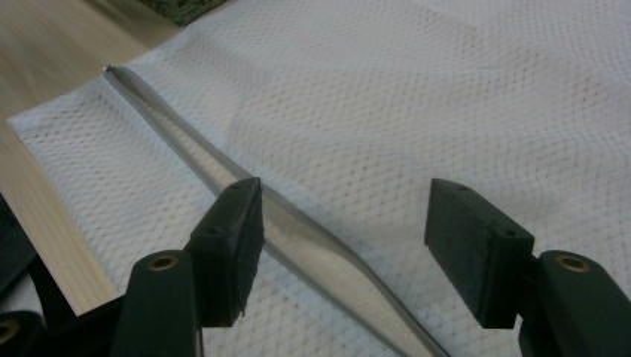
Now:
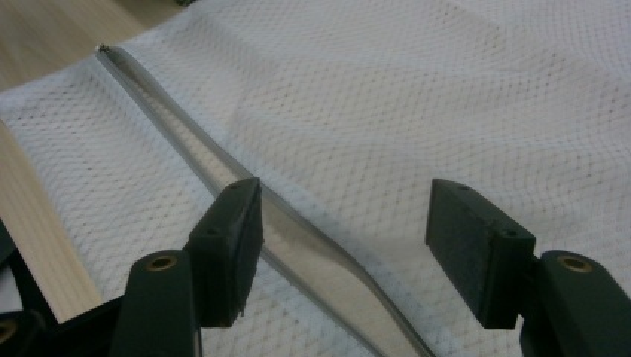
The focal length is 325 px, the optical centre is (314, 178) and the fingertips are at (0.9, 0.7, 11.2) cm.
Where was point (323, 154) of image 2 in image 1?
[316, 152]
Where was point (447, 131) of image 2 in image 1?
[431, 126]
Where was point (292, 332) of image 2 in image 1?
[293, 315]
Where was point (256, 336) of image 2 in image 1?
[260, 320]
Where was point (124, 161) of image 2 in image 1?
[133, 169]
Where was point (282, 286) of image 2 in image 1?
[282, 273]
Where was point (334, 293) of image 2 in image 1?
[330, 279]
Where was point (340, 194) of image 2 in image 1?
[331, 186]
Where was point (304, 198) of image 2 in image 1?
[298, 192]
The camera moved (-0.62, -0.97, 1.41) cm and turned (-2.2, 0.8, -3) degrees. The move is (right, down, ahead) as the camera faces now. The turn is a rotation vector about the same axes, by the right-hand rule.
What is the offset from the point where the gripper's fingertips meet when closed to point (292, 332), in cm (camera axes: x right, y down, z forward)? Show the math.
Same point in image 1: (293, 315)
Lens distortion: small
Corrected for the turn = (293, 315) rotated by (2.2, -0.8, 3) degrees = (282, 299)
Disparity in y = 299 - 332 = -33 px
Pixels from centre = 299 - 178 = 121 px
Depth = (focal length * move down - pixels from centre * move ahead) / disparity = (325 * (-0.97) - 121 * 1.41) / (-33) = (-315.25 - 170.61) / (-33) = -485.86 / (-33) = 14.7 cm
Right of the camera = (x - centre x) * depth / focal length = (292 - 314) * 14.7 / 325 = -1.0 cm
Down from the camera = (y - centre y) * depth / focal length = (332 - 178) * 14.7 / 325 = 7.0 cm
Offset = (right, down, depth) - fingertips = (-1.0, 7.0, 14.7) - (0.9, 0.7, 11.2) = (-1.9, 6.3, 3.5) cm
Between the fingers? no
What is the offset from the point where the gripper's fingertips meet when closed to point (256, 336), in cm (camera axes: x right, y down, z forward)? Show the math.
Same point in image 1: (260, 320)
Lens distortion: small
Corrected for the turn = (260, 320) rotated by (2.2, -0.8, 3) degrees = (249, 303)
Disparity in y = 303 - 336 = -33 px
Pixels from centre = 303 - 178 = 125 px
Depth = (focal length * move down - pixels from centre * move ahead) / disparity = (325 * (-0.97) - 125 * 1.41) / (-33) = (-315.25 - 176.25) / (-33) = -491.5 / (-33) = 14.9 cm
Right of the camera = (x - centre x) * depth / focal length = (256 - 314) * 14.9 / 325 = -2.7 cm
Down from the camera = (y - centre y) * depth / focal length = (336 - 178) * 14.9 / 325 = 7.2 cm
Offset = (right, down, depth) - fingertips = (-2.7, 7.2, 14.9) - (0.9, 0.7, 11.2) = (-3.6, 6.5, 3.7) cm
Between the fingers? no
